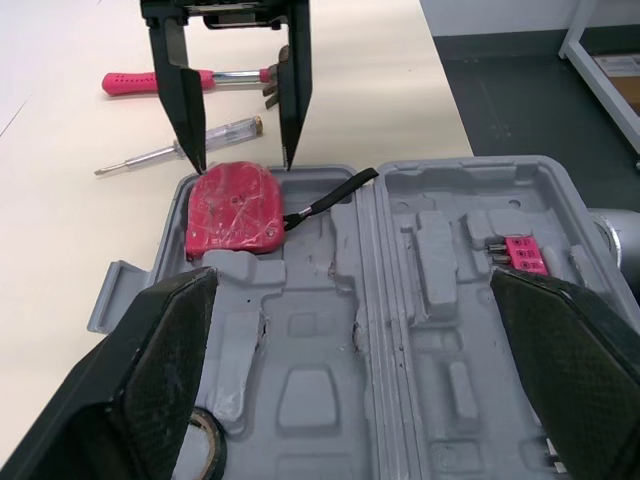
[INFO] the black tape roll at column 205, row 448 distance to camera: 6.9 in
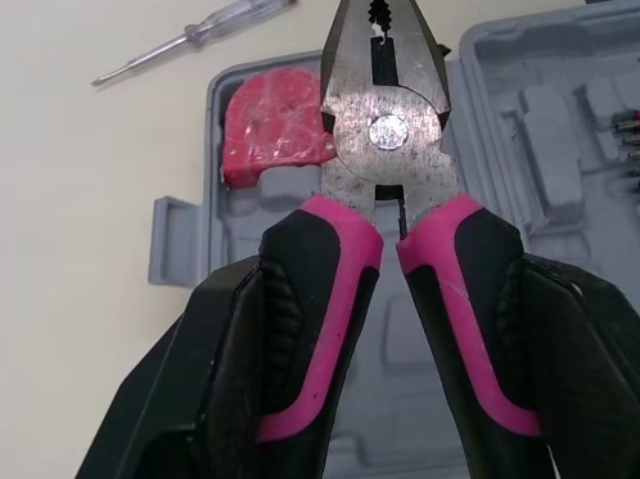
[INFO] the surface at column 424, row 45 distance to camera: 4.0 in
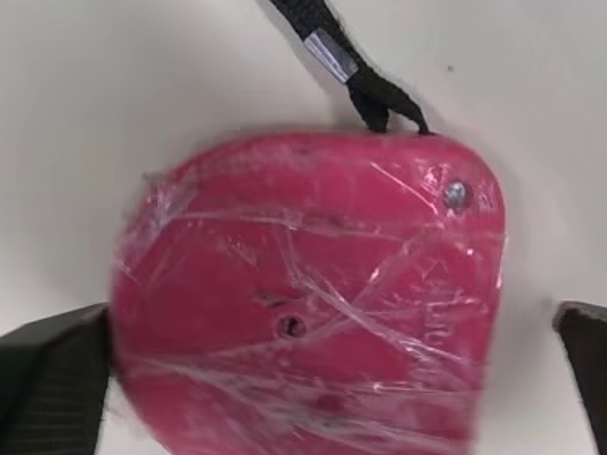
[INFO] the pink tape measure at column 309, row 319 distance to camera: 3.4 in
